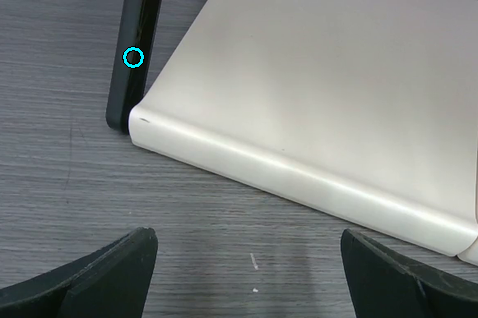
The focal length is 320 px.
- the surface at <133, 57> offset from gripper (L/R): 7.1 cm to the left
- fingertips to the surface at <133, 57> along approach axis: 11.3 cm
